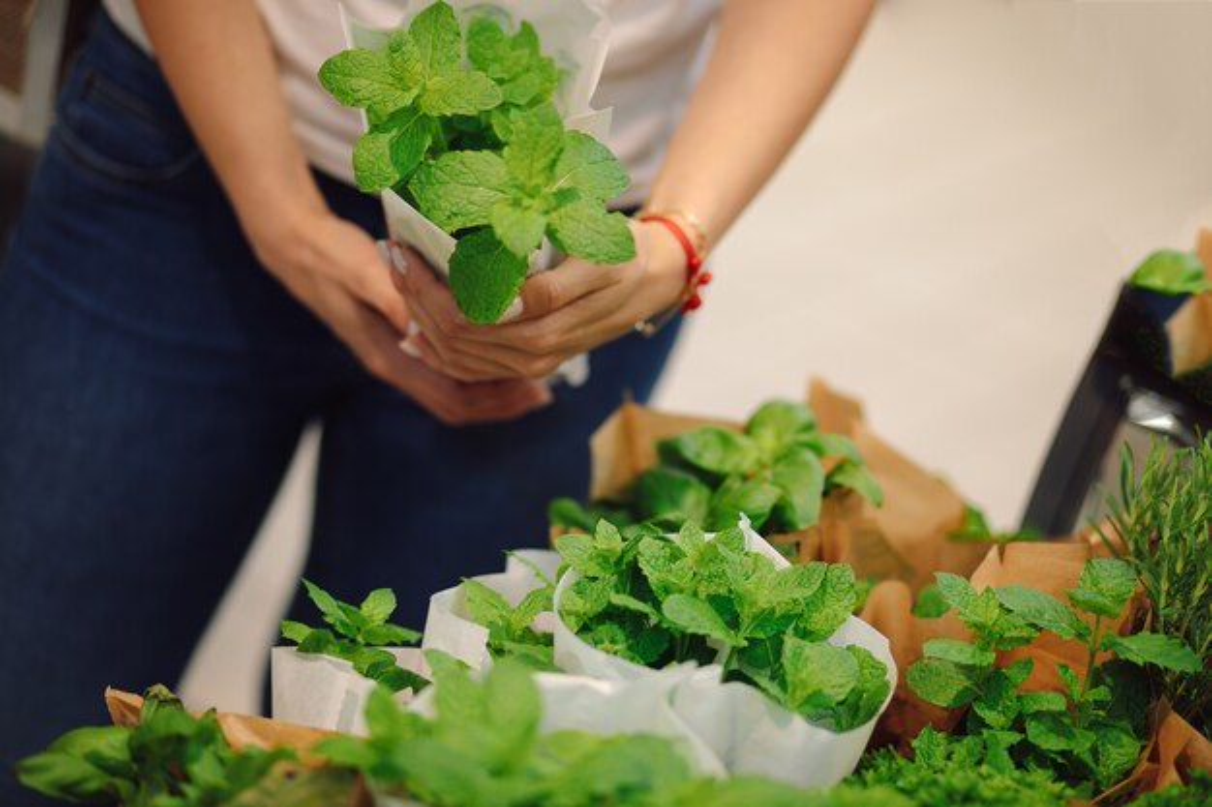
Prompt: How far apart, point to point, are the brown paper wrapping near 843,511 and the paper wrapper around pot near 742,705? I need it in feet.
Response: The distance is about 1.0 feet.

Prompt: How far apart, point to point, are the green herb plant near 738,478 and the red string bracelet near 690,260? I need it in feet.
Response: The distance is about 0.5 feet.

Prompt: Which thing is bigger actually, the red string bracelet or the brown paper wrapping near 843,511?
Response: Looks like the brown paper wrapping.

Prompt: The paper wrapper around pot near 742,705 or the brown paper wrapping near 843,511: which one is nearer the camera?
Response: The nearer one is the paper wrapper around pot.

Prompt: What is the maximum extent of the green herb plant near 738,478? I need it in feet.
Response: It's 0.6 feet long.

